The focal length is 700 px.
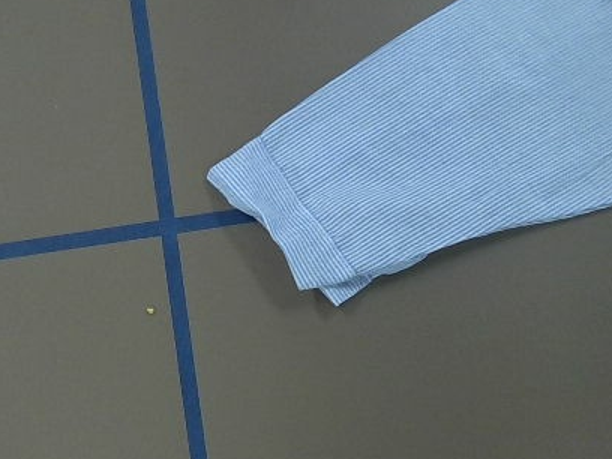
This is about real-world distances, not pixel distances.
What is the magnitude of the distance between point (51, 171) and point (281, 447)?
0.222 metres

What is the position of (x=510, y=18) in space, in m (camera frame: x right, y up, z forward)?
(0.130, 0.134, 0.474)

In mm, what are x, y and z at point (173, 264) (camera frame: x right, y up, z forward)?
(-82, -22, 425)

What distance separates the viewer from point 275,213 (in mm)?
429

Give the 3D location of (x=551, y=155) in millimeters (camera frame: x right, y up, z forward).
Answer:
(152, 46, 458)

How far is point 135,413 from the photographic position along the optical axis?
406 millimetres

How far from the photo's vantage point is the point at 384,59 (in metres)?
0.461

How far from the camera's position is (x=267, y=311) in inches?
16.73

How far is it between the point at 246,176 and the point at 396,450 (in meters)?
0.189

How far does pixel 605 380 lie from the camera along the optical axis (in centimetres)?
43.3

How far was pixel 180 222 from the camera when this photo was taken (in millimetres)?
431

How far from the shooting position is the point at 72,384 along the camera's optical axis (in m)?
0.406

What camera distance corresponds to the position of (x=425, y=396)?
422mm

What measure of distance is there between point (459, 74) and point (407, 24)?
4.7 cm

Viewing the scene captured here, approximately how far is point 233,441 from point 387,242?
15.2 cm

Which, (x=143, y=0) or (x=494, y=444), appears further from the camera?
(x=143, y=0)

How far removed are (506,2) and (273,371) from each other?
0.280 m

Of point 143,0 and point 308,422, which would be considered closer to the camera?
point 308,422

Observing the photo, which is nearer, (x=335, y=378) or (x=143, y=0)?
(x=335, y=378)

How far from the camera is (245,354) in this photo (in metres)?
0.418

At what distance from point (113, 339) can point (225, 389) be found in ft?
0.246
